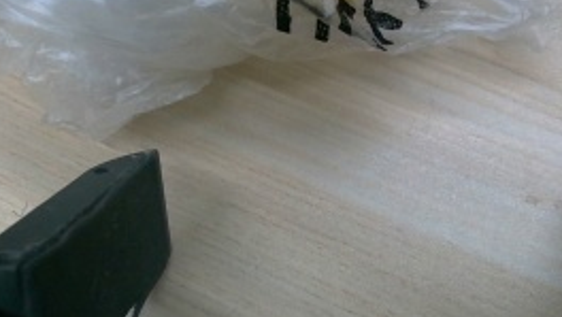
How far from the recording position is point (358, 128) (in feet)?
0.355

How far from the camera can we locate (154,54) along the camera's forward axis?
0.296 ft

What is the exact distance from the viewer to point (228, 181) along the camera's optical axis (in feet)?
0.352

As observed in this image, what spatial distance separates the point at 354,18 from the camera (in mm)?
91

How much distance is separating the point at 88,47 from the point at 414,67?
73 millimetres

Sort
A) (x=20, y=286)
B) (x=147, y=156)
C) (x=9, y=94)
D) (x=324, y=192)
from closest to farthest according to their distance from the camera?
1. (x=20, y=286)
2. (x=147, y=156)
3. (x=324, y=192)
4. (x=9, y=94)

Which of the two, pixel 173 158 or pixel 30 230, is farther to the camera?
pixel 173 158

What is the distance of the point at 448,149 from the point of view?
0.103 metres

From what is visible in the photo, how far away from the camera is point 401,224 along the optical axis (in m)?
0.098

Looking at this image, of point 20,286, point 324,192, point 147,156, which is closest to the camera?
point 20,286

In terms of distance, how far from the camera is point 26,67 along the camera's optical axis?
84 millimetres

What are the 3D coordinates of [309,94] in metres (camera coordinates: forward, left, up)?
(0.114, -0.007, 0.016)

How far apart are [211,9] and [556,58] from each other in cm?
8.6

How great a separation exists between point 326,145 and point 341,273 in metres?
0.029

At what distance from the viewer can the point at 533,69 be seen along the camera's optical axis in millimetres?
109

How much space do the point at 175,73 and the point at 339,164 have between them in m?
0.040

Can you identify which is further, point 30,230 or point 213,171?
point 213,171

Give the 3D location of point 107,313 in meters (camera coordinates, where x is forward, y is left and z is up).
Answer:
(0.071, 0.024, -0.022)

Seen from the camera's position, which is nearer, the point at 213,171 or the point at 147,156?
the point at 147,156

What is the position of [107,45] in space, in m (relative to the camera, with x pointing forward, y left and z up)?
(0.090, 0.032, 0.021)

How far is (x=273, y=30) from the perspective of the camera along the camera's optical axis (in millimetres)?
87

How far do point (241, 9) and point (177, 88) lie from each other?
0.024 metres
